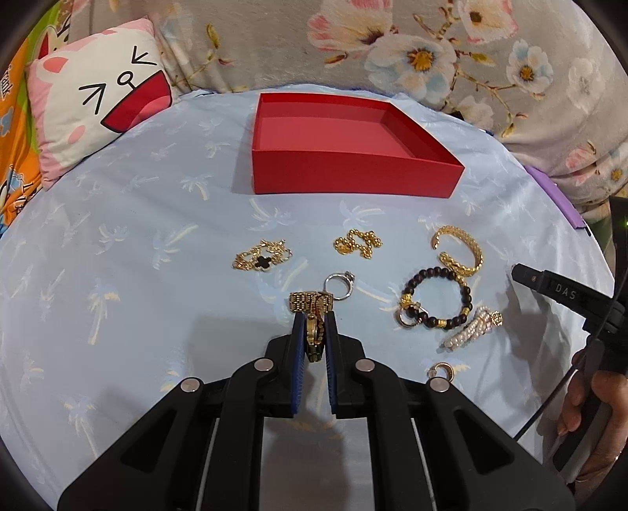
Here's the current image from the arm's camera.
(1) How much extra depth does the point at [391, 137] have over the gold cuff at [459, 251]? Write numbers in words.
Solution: sixteen centimetres
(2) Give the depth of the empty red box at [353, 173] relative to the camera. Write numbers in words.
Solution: twenty-three centimetres
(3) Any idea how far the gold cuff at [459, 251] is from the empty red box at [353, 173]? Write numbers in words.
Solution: thirteen centimetres
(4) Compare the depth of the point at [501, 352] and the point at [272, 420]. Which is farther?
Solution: the point at [501, 352]
